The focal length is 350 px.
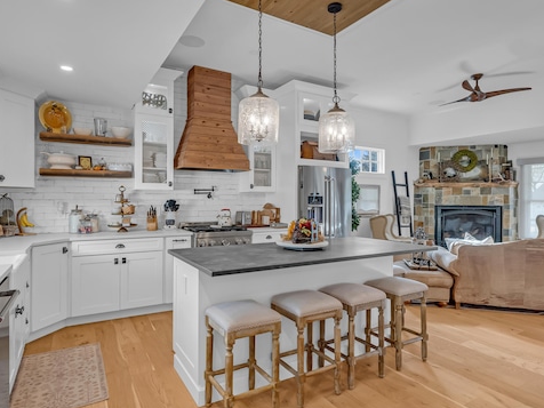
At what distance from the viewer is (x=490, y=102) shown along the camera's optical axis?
19.0ft

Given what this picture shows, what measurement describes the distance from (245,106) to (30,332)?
105 inches

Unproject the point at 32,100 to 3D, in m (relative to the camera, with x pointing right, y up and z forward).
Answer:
(-2.41, 1.05, 3.44)

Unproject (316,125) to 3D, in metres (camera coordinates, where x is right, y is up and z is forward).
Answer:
(0.59, 1.07, 4.69)

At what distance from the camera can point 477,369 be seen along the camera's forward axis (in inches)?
104

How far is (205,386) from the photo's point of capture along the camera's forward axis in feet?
7.30

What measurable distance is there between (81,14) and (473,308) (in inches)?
185

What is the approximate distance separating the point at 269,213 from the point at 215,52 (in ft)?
7.06

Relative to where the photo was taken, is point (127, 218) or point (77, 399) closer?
point (77, 399)

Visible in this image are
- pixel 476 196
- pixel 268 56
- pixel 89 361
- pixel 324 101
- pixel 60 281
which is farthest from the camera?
pixel 476 196

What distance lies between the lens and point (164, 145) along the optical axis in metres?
4.18

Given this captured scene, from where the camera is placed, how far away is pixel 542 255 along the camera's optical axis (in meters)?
3.82

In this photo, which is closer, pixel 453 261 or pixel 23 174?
pixel 23 174

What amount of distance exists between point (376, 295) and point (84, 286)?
2.78 m

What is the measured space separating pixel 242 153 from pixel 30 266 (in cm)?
260

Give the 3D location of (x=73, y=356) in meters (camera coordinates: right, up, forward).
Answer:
(-1.60, -1.22, 2.79)

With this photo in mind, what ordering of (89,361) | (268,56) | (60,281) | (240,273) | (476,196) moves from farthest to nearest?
(476,196) → (268,56) → (60,281) → (89,361) → (240,273)

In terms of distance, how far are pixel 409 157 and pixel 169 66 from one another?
16.7ft

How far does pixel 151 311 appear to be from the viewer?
387 cm

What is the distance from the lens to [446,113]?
6.42m

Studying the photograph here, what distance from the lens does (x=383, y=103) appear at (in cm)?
609

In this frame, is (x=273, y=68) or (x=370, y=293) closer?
(x=370, y=293)

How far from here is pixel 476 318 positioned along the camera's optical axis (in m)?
3.78
